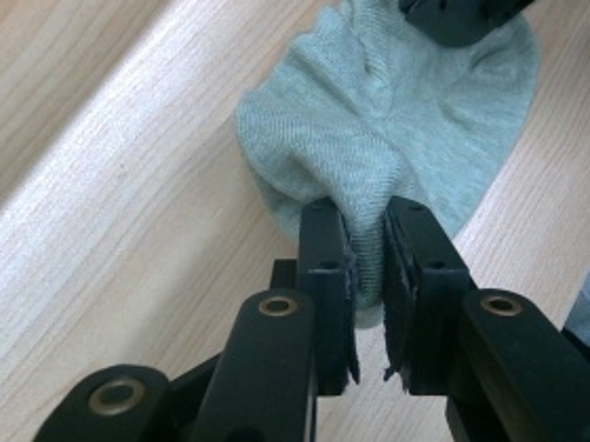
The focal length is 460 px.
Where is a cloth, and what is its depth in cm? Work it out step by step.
Pixel: (382, 116)
Opposite edges: (310, 31), (476, 198)
Apparent size = sqrt((476 - 310)^2 + (198 - 31)^2) = 235 px
True size: about 7.8 cm
Depth = focal length * true size / apparent size = 460 * 7.8 / 235 = 15.3 cm
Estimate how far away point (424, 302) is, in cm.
8.0
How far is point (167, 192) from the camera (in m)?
0.14
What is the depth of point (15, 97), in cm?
13.7
